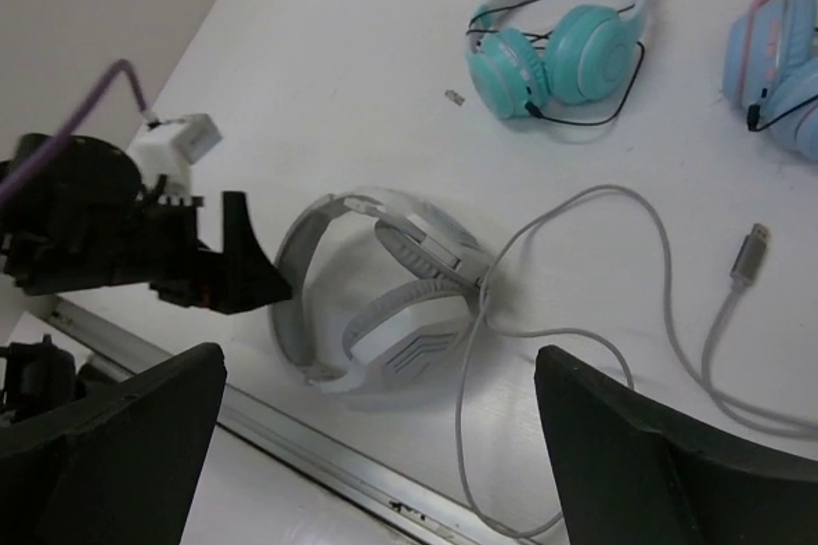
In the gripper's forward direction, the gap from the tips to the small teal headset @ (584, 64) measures 36.9 cm.
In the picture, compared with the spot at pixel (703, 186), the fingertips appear lower.
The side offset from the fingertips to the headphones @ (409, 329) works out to 1.3 cm right.
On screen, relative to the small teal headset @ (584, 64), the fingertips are lower.
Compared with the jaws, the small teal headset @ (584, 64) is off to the right.
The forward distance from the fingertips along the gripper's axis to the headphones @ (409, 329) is 15.6 cm.
